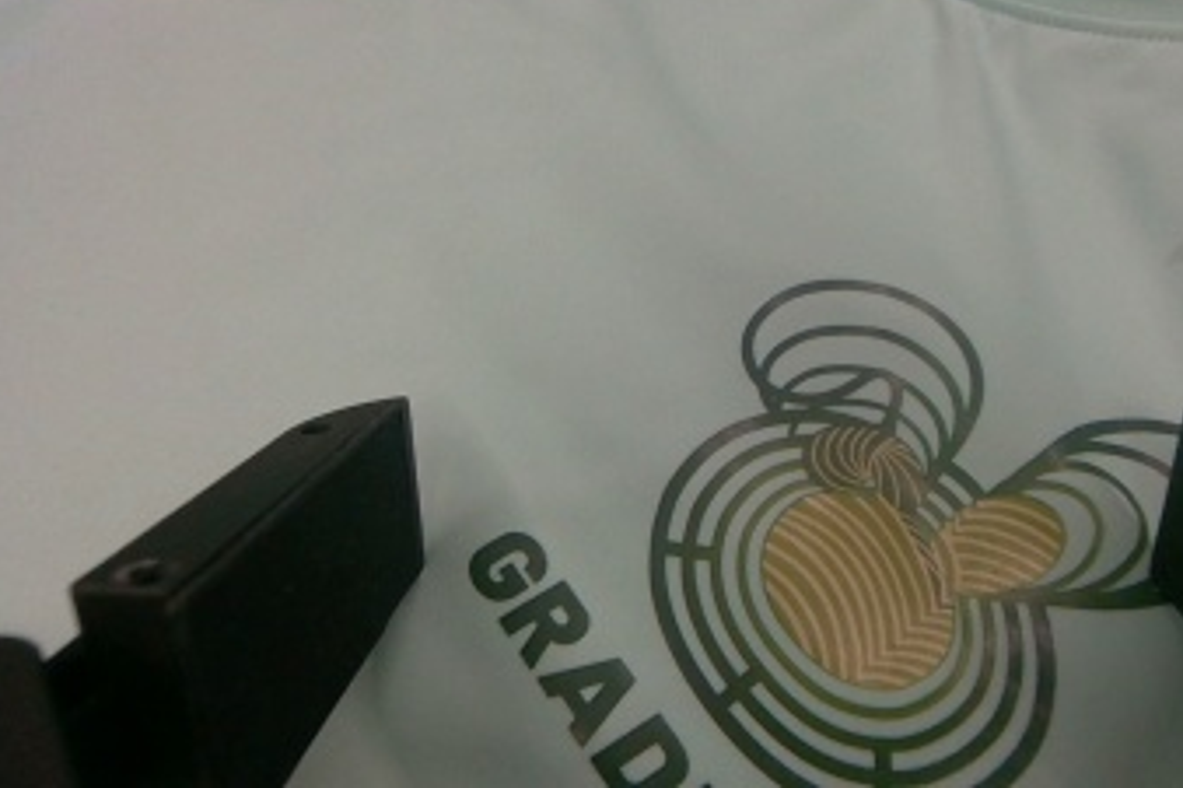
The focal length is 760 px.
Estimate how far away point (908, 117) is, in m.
0.130
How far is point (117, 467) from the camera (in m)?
0.100
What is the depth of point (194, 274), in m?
0.114
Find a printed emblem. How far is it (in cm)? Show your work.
Location: (862, 576)
Endpoints: (688, 460), (1051, 642)
Apparent size = sqrt((1051 - 688)^2 + (642 - 460)^2) = 406 px
Actual size: about 4.9 cm
Distance = focal length * actual size / apparent size = 760 * 4.9 / 406 = 9.2 cm
